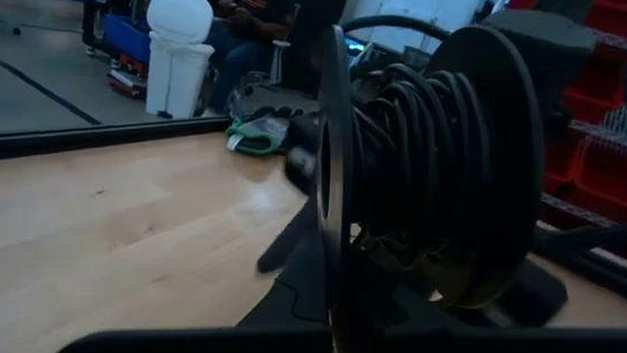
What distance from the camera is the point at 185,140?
512mm

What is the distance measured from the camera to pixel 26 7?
4.05m

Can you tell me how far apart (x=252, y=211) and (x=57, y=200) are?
17.8 cm

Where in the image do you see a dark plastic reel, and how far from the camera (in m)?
(476,153), 0.096 m

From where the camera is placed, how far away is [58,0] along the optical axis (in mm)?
3950

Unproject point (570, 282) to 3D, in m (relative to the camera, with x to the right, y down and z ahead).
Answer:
(0.335, 0.138, 0.485)

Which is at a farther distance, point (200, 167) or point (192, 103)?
point (192, 103)

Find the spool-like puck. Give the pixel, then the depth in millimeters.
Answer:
(430, 177), 96 millimeters

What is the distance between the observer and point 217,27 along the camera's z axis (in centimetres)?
278.1

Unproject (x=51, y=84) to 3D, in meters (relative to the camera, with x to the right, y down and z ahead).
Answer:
(-1.992, -0.699, 2.704)

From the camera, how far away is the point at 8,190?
29.5cm

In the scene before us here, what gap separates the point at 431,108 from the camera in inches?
4.00

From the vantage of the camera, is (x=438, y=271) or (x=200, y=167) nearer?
(x=438, y=271)

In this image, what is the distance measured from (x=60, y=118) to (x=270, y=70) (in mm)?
1652

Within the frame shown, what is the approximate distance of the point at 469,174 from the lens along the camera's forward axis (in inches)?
3.72

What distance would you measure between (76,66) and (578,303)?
394.2 cm

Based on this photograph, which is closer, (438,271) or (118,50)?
(438,271)

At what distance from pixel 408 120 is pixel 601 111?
5.959 ft

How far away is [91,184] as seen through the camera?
1.117 feet
